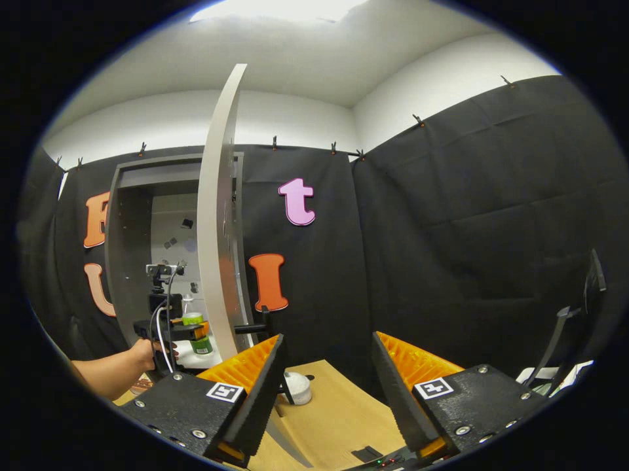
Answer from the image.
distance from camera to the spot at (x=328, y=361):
94 cm
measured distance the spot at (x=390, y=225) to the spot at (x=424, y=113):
100 cm
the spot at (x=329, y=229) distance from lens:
107 cm
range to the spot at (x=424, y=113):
110 cm
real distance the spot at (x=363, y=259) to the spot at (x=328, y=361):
67 cm
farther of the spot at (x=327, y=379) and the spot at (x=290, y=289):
The spot at (x=290, y=289)
